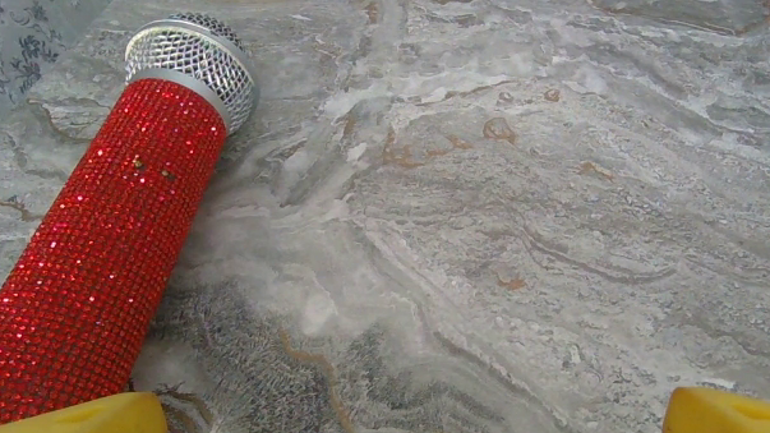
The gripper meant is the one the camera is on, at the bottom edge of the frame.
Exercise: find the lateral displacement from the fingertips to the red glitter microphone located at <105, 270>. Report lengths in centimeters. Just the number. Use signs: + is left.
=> 8.6
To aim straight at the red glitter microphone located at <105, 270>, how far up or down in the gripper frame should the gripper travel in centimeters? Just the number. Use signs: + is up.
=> 0.1
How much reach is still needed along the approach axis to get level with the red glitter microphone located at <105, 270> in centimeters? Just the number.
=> 5.2
